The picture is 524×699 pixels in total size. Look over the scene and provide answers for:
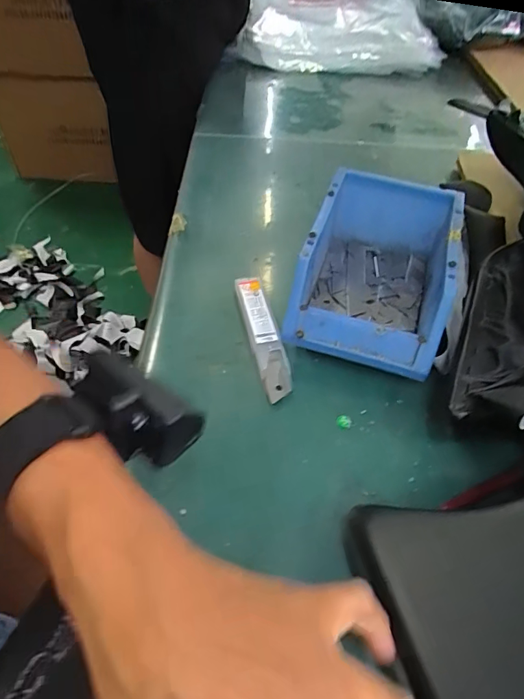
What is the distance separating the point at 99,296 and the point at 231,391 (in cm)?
107.6

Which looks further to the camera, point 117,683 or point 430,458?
point 430,458

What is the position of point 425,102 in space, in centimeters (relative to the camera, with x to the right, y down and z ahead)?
(27.8, -42.0, 79.5)

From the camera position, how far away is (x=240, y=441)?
0.340 meters

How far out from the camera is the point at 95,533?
167 millimetres

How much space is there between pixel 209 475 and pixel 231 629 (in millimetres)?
163

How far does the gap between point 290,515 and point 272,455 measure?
44 mm

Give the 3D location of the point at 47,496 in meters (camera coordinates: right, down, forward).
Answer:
(-0.082, 0.056, 0.177)

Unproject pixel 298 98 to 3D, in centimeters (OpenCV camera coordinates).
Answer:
(5.6, -38.4, 71.6)

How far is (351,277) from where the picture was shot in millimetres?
449

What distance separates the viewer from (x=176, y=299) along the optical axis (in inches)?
17.19

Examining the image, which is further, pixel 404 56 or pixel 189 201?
pixel 404 56

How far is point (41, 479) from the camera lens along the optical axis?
0.598ft

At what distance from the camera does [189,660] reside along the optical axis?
14.6 centimetres

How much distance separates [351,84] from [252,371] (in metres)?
0.596

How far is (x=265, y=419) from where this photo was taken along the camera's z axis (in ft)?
1.158

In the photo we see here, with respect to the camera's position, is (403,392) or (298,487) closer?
(298,487)

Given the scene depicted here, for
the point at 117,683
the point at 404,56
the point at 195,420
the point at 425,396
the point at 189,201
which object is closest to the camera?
the point at 117,683

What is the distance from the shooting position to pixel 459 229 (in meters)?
0.380

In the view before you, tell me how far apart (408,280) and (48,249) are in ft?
4.214

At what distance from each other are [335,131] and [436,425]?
1.516 feet

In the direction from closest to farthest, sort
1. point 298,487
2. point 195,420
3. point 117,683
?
1. point 117,683
2. point 195,420
3. point 298,487

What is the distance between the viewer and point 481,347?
0.333m
